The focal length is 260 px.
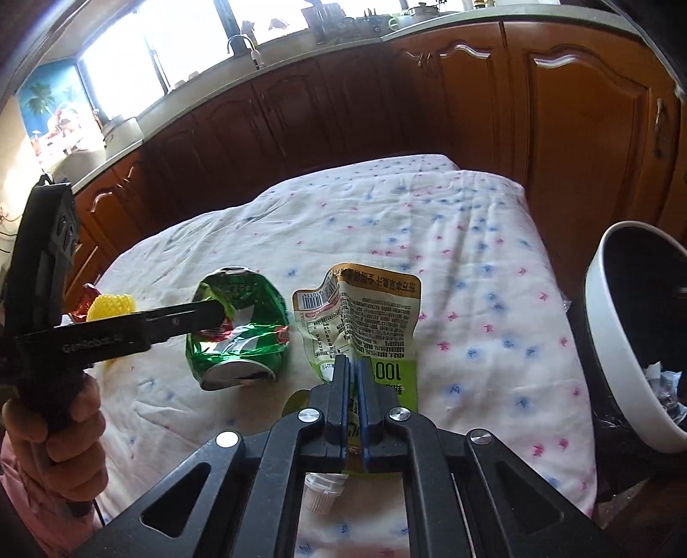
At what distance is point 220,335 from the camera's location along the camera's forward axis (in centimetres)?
16.0

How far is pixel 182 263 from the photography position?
31.5 cm

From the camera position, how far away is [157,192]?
1118mm

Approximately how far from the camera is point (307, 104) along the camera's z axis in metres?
1.090

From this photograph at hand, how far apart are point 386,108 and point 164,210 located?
135.9cm

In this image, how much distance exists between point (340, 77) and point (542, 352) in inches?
56.93

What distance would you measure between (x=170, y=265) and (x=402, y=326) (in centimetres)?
35.8

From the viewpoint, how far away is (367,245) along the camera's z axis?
0.740 ft

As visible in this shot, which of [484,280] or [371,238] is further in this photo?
[371,238]

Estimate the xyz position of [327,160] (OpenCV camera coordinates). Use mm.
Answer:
(-117, -750, 1344)

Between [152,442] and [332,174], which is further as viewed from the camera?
[332,174]

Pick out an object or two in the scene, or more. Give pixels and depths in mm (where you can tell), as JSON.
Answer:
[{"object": "can", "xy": [241, 330], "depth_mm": 165}, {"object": "white-rimmed bin", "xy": [618, 343]}, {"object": "red wrapper", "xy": [84, 300]}]

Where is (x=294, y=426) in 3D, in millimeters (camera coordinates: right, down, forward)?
(-16, 39, 69)

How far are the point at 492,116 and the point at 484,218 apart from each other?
2.096 ft

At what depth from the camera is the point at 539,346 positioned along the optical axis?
0.124m

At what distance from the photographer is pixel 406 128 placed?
4.035ft

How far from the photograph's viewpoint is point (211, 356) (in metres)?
0.142
